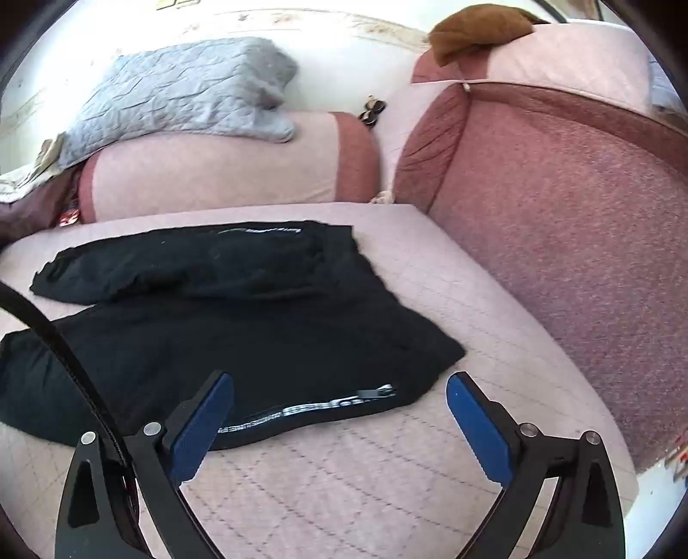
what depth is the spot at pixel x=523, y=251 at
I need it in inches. 14.2
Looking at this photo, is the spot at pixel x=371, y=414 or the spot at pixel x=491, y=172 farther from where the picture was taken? spot at pixel x=491, y=172
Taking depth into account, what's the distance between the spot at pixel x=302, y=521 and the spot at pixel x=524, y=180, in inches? 21.2
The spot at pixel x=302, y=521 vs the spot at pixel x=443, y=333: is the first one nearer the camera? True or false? true
